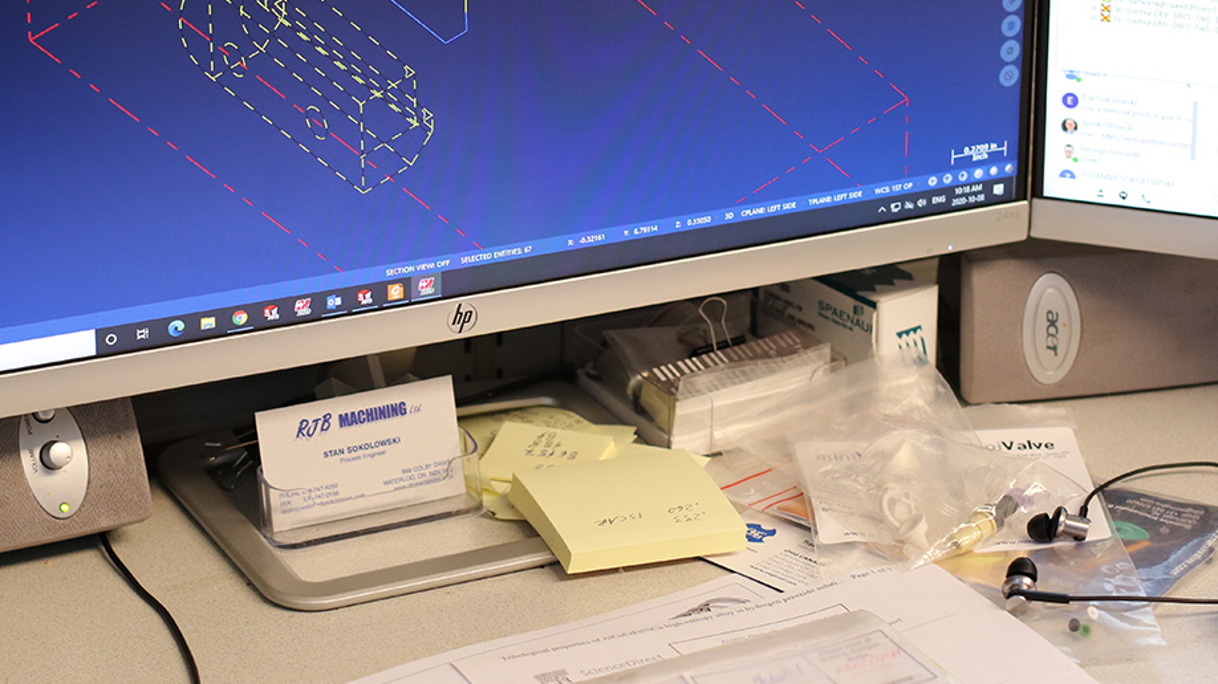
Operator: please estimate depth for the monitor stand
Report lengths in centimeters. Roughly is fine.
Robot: ~140 cm
